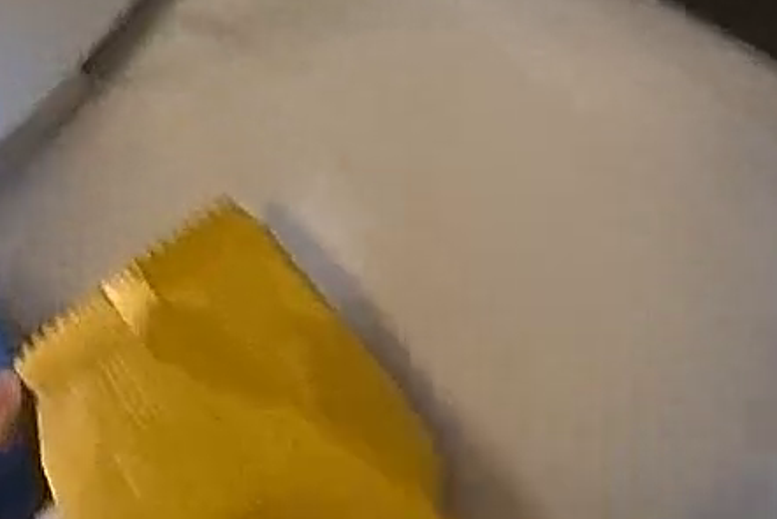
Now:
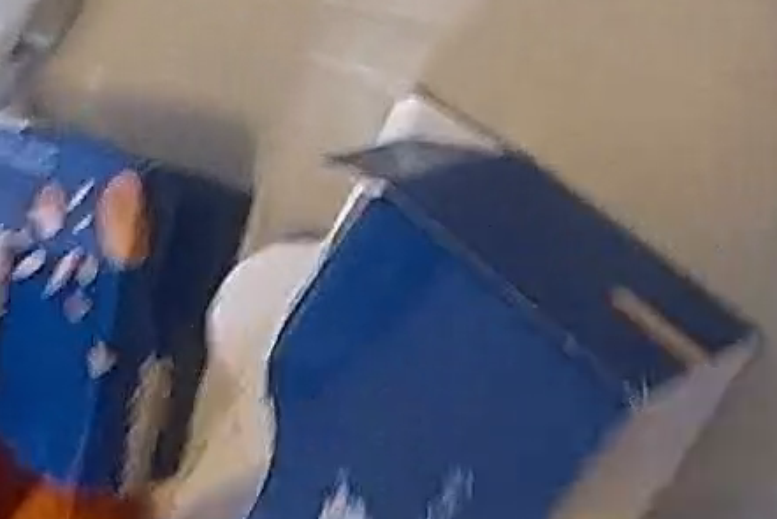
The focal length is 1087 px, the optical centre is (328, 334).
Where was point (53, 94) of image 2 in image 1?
out of view
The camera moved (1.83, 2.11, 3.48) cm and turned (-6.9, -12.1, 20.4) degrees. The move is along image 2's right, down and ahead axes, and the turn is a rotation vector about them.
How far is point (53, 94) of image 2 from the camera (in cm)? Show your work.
Match in image 1: out of view, so can't triangulate
Depth by eye ~ 23.9 cm
